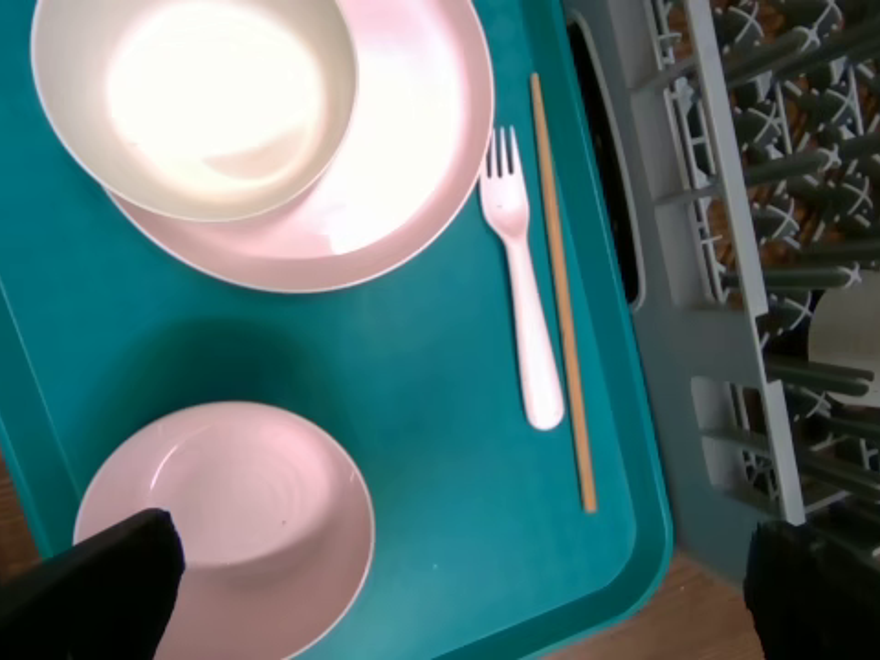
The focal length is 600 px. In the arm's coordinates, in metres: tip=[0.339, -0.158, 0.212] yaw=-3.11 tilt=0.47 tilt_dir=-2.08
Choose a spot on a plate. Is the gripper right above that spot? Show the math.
Plate: at (319, 246)
Spot straight below the gripper: (356, 372)
Gap right in the image: about -0.017 m
Gap up in the image: about 0.062 m
Image right, in the arm's axes = (cos(yaw), sin(yaw)) = (cos(-3.11), sin(-3.11)) = (-1.000, -0.032)
Image up, in the arm's axes = (-sin(yaw), cos(yaw)) = (0.032, -1.000)
Move = gap right * image right + gap up * image up = -0.017 * (-1.000, -0.032) + 0.062 * (0.032, -1.000) = (0.019, -0.061) m
Target = tip + move = (0.339, -0.158) + (0.019, -0.061) = (0.358, -0.219) m
Distance to move = sqrt(0.019^2 + (-0.061)^2) = 0.064 m
Lined up (within 0.02 m)? 0.064 >= 0.02, so no
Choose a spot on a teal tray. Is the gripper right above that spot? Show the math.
Teal tray: at (110, 340)
Spot straight below the gripper: (356, 372)
Gap right in the image: about -0.112 m
Gap up in the image: about 0.017 m
Image right, in the arm's axes = (cos(yaw), sin(yaw)) = (cos(-3.11), sin(-3.11)) = (-1.000, -0.032)
Image up, in the arm's axes = (-sin(yaw), cos(yaw)) = (0.032, -1.000)
Move = gap right * image right + gap up * image up = -0.112 * (-1.000, -0.032) + 0.017 * (0.032, -1.000) = (0.113, -0.013) m
Target = tip + move = (0.339, -0.158) + (0.113, -0.013) = (0.452, -0.171) m
Distance to move = sqrt(0.113^2 + (-0.013)^2) = 0.114 m
Lined up (within 0.02 m)? 0.114 >= 0.02, so no
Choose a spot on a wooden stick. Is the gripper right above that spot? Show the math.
Wooden stick: at (534, 81)
Spot straight below the gripper: (356, 372)
Gap right in the image: about 0.091 m
Gap up in the image: about 0.151 m
Image right, in the arm's axes = (cos(yaw), sin(yaw)) = (cos(-3.11), sin(-3.11)) = (-1.000, -0.032)
Image up, in the arm's axes = (-sin(yaw), cos(yaw)) = (0.032, -1.000)
Move = gap right * image right + gap up * image up = 0.091 * (-1.000, -0.032) + 0.151 * (0.032, -1.000) = (-0.086, -0.154) m
Target = tip + move = (0.339, -0.158) + (-0.086, -0.154) = (0.253, -0.312) m
Distance to move = sqrt((-0.086)^2 + (-0.154)^2) = 0.176 m
Lined up (within 0.02 m)? 0.176 >= 0.02, so no
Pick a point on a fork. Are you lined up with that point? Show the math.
Fork: at (503, 176)
Spot straight below the gripper: (356, 372)
Gap right in the image: about 0.074 m
Gap up in the image: about 0.101 m
Image right, in the arm's axes = (cos(yaw), sin(yaw)) = (cos(-3.11), sin(-3.11)) = (-1.000, -0.032)
Image up, in the arm's axes = (-sin(yaw), cos(yaw)) = (0.032, -1.000)
Move = gap right * image right + gap up * image up = 0.074 * (-1.000, -0.032) + 0.101 * (0.032, -1.000) = (-0.071, -0.103) m
Target = tip + move = (0.339, -0.158) + (-0.071, -0.103) = (0.268, -0.261) m
Distance to move = sqrt((-0.071)^2 + (-0.103)^2) = 0.125 m
Lined up (within 0.02 m)? 0.125 >= 0.02, so no
